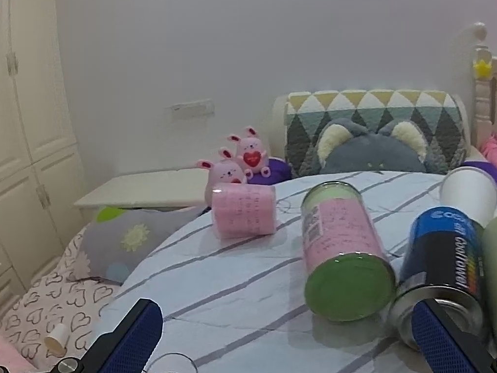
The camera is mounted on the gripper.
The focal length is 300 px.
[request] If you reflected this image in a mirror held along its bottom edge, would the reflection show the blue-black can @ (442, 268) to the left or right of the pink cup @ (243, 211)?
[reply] Right.
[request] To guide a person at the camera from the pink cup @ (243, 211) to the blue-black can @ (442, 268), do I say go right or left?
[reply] Right.
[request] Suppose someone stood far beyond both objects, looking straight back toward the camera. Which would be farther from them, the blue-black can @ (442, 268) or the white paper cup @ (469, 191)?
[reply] The blue-black can.
